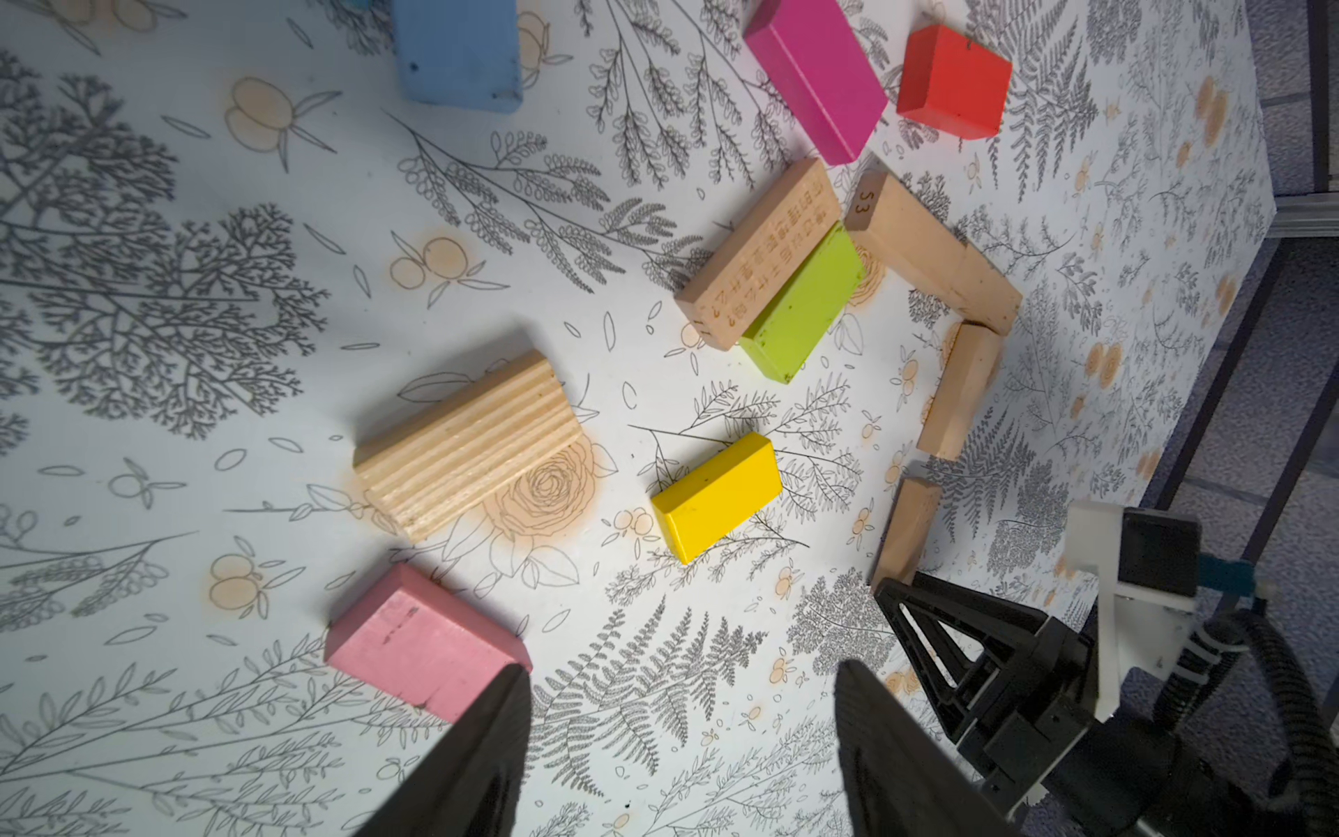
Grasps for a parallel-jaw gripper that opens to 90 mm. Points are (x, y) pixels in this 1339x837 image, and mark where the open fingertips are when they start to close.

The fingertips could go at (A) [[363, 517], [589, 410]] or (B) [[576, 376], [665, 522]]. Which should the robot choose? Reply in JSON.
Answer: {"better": "A", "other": "slips"}

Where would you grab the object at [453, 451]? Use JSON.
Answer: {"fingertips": [[425, 360], [515, 499]]}

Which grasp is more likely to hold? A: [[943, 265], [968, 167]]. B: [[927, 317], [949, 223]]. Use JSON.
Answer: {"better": "B", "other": "finger_hits_object"}

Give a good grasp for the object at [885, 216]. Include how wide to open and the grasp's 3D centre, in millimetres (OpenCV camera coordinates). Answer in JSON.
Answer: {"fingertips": [[919, 316], [956, 221]], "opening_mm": 49, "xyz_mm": [139, -73, 251]}

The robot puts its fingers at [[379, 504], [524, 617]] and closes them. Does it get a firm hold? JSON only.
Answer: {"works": false, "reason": "slips"}

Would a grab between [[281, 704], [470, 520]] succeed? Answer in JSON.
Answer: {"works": false, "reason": "blocked"}

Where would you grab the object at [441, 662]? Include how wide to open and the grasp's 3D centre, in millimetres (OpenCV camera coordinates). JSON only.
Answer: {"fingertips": [[375, 703], [494, 581]], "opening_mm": 51, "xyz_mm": [-83, 73, 163]}

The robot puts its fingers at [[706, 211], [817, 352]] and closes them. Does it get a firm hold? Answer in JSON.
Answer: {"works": true}

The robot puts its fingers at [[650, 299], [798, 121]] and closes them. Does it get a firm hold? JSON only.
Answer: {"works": false, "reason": "slips"}

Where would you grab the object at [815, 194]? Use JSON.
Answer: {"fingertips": [[717, 189], [822, 354]]}

